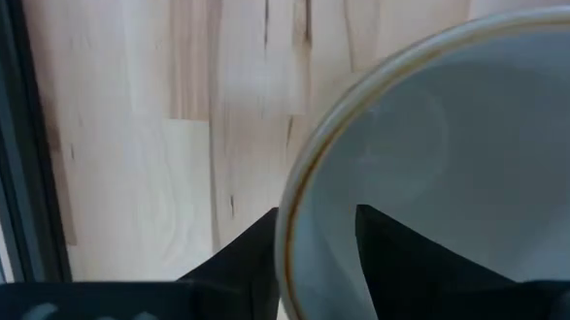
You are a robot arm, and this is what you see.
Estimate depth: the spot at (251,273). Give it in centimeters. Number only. 6.1
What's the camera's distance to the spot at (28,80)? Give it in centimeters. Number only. 17.1
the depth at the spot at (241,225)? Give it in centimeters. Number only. 19.3
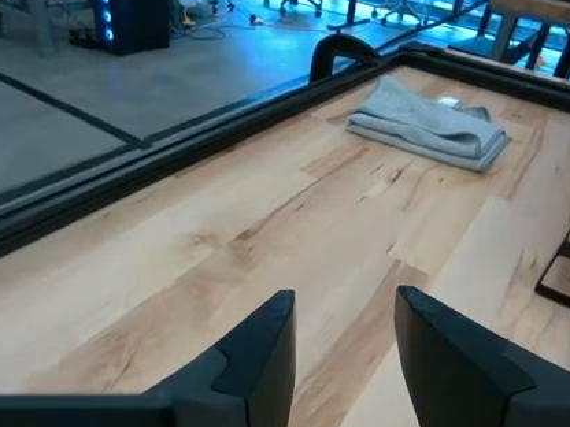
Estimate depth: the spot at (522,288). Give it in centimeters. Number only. 30.1
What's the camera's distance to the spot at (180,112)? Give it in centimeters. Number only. 258.6
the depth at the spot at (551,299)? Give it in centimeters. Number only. 29.3
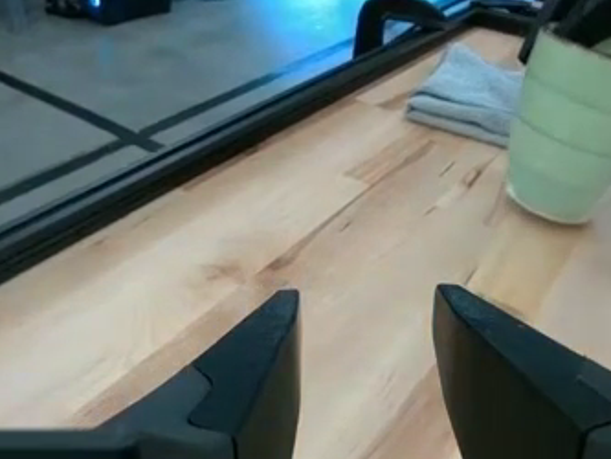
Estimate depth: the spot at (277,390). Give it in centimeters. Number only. 7.7
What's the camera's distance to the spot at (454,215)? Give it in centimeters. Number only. 38.0
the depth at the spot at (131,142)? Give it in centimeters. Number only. 221.5
